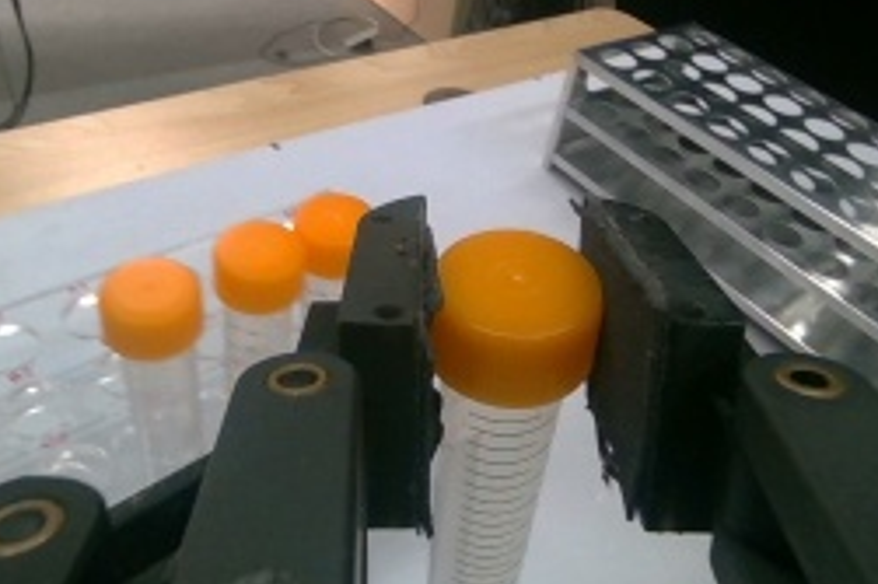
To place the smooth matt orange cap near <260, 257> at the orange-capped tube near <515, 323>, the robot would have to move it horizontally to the right in the image.
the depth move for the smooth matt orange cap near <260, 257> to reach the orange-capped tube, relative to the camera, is closer
